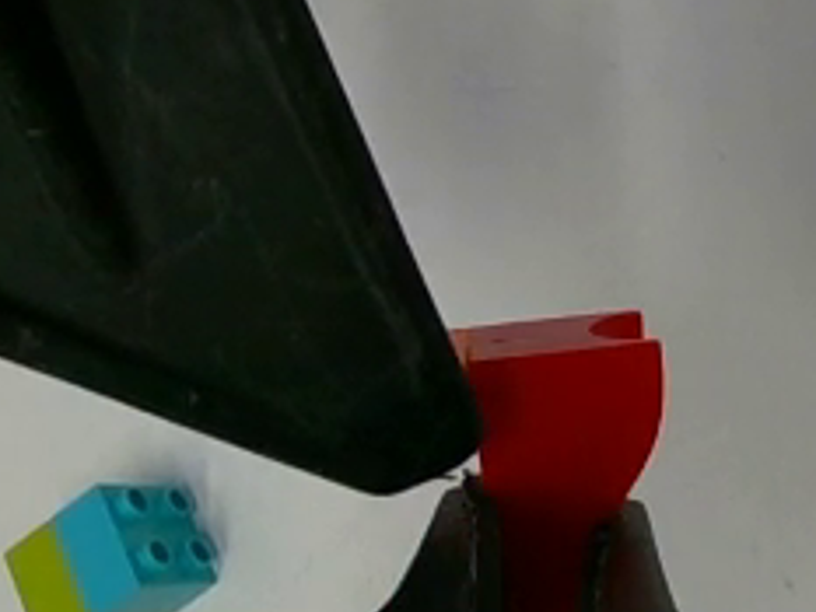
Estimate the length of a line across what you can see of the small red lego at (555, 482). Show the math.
Physical size ~ 1.6 cm
Edge pixels: (487, 493), (643, 468)
Size in the image = sqrt((643 - 487)**2 + (493 - 468)**2) = 158 px
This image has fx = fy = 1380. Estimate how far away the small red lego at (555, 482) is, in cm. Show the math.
Depth = focal length * physical size / size in the image = 1380 * 1.6 / 158 = 14.0 cm
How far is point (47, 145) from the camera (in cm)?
11.0
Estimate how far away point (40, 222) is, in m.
0.11
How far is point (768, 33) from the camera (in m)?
0.33
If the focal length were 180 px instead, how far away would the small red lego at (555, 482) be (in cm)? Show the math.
Depth = focal length * physical size / size in the image = 180 * 1.6 / 158 = 1.8 cm
